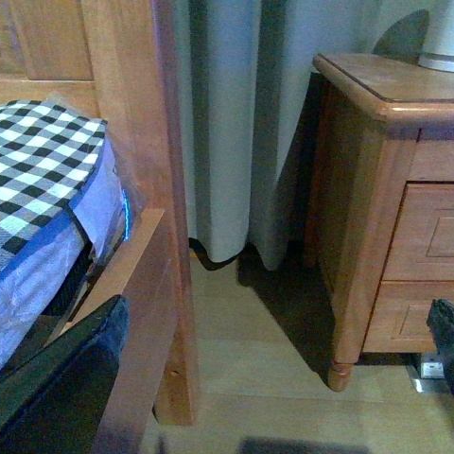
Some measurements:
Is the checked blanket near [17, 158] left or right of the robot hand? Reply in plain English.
I'd say left.
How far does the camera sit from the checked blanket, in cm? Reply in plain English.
I'd estimate 26.0 centimeters.
